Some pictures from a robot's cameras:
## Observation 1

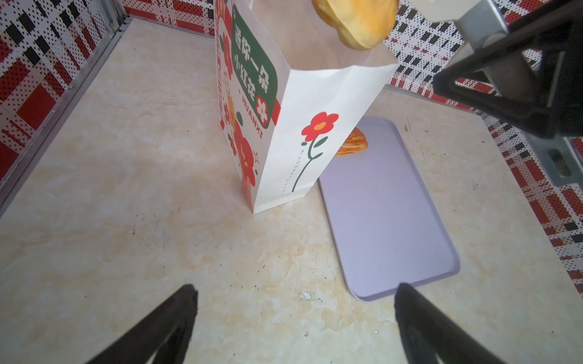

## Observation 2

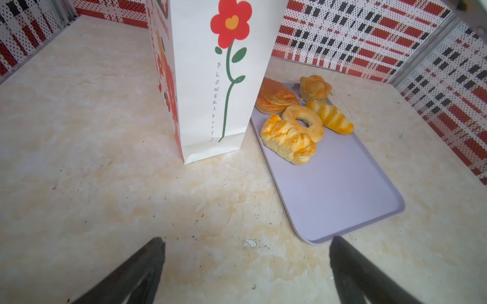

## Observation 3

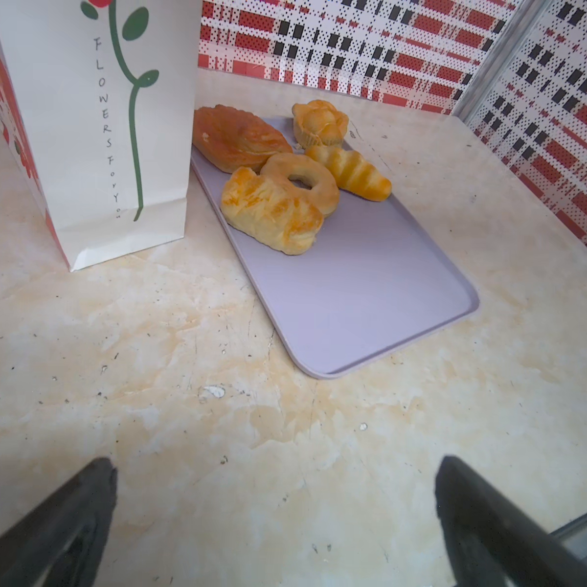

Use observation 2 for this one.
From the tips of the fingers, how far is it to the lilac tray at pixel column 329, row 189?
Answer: 28.6 cm
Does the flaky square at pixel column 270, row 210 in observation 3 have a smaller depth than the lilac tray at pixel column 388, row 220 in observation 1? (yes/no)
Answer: Yes
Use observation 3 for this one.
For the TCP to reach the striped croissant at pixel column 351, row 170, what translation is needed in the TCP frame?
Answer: Right 11.2 cm, up 2.2 cm, forward 40.9 cm
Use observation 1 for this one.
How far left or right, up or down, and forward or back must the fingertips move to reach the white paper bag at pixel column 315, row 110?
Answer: Right 1.9 cm, up 5.8 cm, forward 12.5 cm
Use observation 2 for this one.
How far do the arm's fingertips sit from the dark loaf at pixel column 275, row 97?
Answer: 34.8 cm
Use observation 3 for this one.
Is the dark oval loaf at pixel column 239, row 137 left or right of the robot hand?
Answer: Left
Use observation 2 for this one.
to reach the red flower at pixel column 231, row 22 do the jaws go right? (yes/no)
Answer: No
